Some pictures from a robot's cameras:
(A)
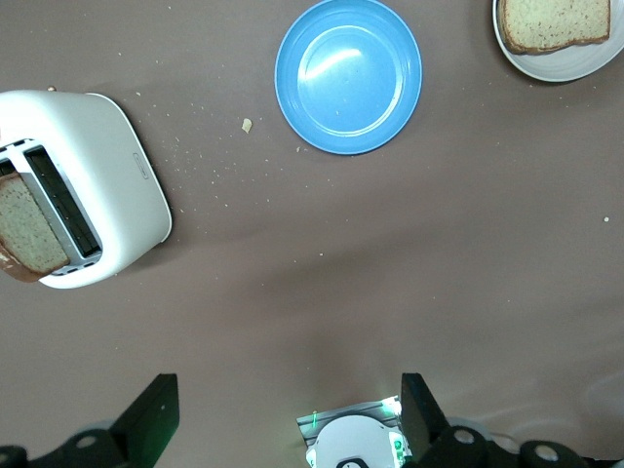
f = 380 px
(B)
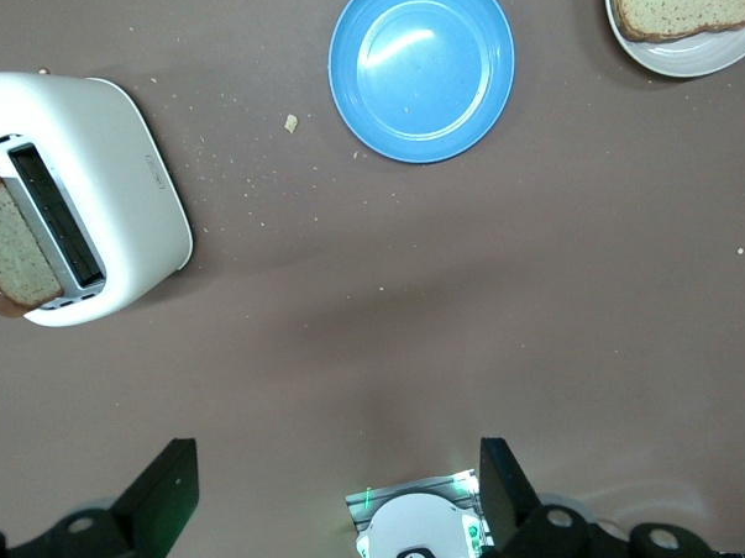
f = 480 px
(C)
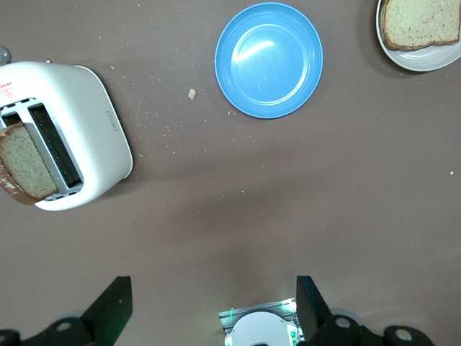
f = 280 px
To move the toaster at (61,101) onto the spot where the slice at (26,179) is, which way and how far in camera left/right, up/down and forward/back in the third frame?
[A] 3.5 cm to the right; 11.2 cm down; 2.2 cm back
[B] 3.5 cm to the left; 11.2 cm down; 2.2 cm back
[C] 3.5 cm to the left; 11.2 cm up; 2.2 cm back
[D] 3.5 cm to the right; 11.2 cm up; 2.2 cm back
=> B
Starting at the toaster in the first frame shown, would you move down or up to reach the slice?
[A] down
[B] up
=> A
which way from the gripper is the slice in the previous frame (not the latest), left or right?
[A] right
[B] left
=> B
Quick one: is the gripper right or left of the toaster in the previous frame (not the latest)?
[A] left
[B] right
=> B
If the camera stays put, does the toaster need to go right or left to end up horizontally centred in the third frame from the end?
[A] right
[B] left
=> A
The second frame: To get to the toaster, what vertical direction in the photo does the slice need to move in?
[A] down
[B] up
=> B
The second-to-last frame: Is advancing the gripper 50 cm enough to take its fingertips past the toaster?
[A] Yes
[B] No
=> A
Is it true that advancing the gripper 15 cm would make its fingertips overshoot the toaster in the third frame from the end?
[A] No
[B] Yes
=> A
